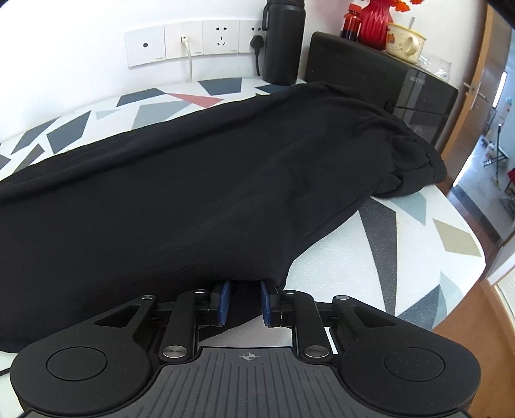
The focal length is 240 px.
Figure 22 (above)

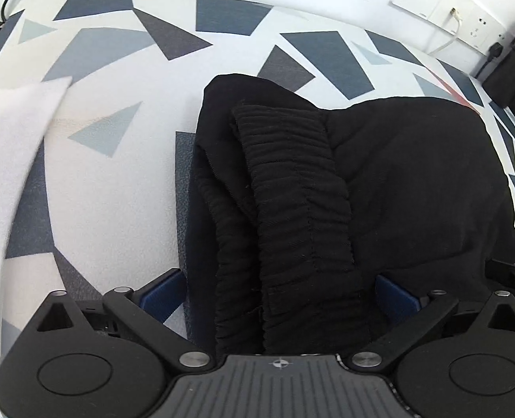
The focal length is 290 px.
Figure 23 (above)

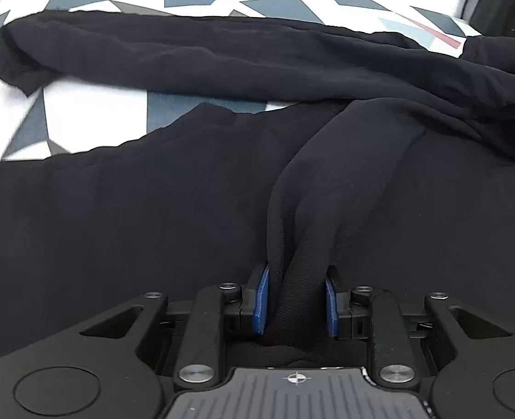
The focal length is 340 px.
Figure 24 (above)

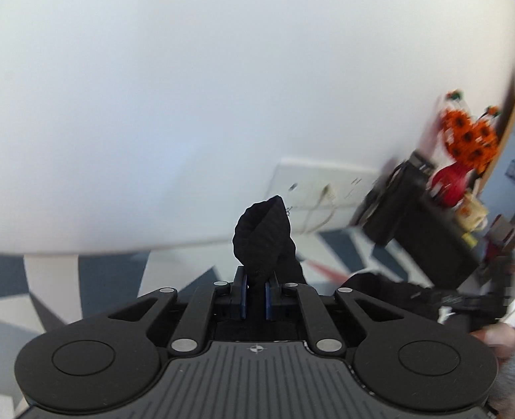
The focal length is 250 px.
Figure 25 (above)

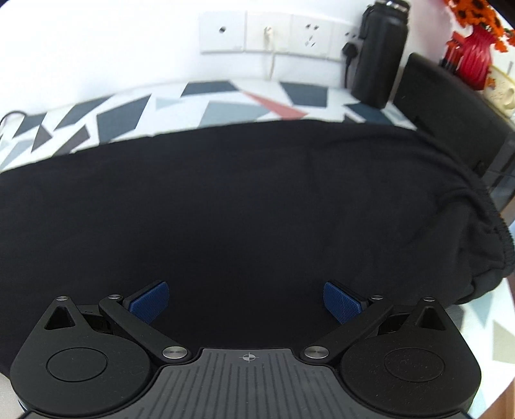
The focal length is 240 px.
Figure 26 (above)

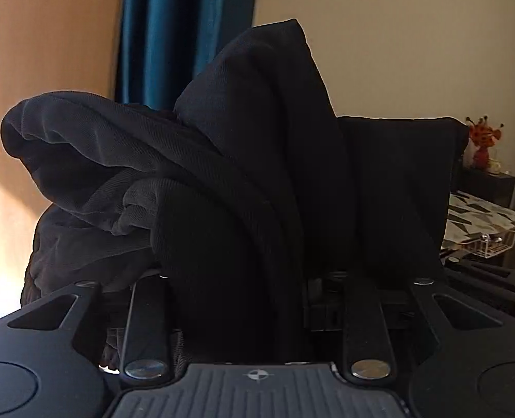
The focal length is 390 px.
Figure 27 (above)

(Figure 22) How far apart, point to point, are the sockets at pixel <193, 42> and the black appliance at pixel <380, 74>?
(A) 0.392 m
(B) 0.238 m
(A) 0.392 m

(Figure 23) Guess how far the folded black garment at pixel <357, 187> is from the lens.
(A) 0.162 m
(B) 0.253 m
(A) 0.162 m

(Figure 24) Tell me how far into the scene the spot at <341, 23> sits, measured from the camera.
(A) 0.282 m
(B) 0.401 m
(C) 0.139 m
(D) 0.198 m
(B) 0.401 m

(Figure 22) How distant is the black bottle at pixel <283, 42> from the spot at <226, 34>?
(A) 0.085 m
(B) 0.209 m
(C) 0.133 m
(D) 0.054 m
(C) 0.133 m

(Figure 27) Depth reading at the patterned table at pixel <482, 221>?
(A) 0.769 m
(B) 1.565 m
(B) 1.565 m

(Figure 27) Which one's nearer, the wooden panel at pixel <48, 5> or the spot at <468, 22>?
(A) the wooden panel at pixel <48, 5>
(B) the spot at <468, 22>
(A) the wooden panel at pixel <48, 5>

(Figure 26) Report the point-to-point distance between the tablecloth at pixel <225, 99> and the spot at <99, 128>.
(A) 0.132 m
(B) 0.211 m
(B) 0.211 m

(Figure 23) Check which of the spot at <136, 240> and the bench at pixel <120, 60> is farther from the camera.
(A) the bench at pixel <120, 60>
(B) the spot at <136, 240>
(A) the bench at pixel <120, 60>

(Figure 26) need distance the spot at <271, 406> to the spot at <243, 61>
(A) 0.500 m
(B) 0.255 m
(A) 0.500 m

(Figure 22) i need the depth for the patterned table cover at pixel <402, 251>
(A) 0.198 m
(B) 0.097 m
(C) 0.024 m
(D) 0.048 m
(A) 0.198 m

